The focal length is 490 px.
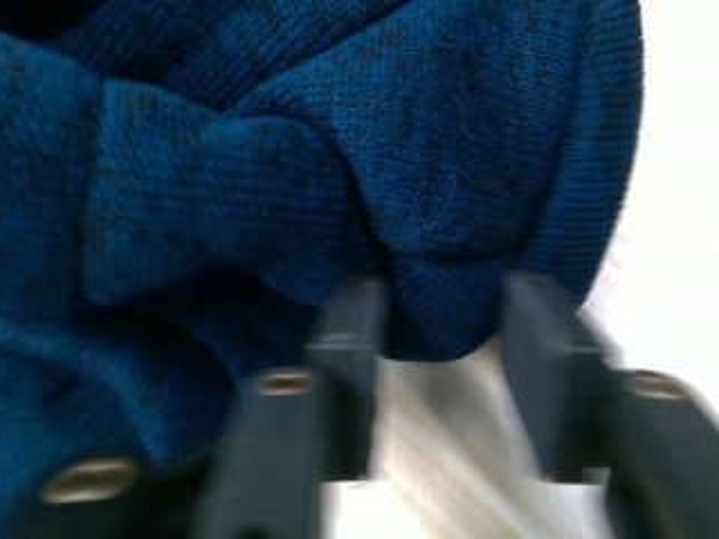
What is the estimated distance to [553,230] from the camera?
0.094 meters

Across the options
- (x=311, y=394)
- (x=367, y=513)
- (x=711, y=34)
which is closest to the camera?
(x=311, y=394)

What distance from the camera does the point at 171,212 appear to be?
8.4 centimetres

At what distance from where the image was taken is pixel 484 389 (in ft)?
0.416

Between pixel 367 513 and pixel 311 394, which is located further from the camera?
pixel 367 513

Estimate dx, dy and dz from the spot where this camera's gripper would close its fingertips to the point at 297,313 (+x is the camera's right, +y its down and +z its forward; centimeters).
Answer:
(-3.1, 0.4, 0.4)

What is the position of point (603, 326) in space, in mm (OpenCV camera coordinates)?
(66, 16, 128)

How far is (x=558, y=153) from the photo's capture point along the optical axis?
0.298 feet

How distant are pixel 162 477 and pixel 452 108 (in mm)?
72

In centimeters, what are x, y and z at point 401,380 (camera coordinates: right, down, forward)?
(1.1, 3.0, 13.2)

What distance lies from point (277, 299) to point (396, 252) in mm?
32

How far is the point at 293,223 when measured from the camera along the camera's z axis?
8.9 cm

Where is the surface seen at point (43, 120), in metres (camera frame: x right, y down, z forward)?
(-0.049, -0.023, 0.079)

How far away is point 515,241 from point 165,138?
0.219 ft

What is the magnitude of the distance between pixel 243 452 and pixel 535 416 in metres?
0.047

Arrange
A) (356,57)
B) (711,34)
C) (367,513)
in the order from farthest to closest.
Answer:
1. (711,34)
2. (367,513)
3. (356,57)

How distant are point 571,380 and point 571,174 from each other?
0.137ft

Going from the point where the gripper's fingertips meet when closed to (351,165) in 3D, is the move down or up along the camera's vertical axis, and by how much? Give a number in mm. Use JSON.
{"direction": "up", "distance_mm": 26}

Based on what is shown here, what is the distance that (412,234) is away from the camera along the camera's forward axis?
9.2 centimetres

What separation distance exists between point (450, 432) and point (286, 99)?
88mm

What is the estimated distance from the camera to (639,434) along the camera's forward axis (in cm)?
5.8

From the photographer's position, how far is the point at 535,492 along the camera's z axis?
4.47 inches

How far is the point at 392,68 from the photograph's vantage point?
85 millimetres

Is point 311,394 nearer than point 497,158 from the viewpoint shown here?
Yes

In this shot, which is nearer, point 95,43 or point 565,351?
point 565,351

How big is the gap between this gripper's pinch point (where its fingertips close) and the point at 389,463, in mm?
45

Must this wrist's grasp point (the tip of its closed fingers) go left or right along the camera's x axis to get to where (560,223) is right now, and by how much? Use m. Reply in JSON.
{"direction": "right", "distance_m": 0.023}
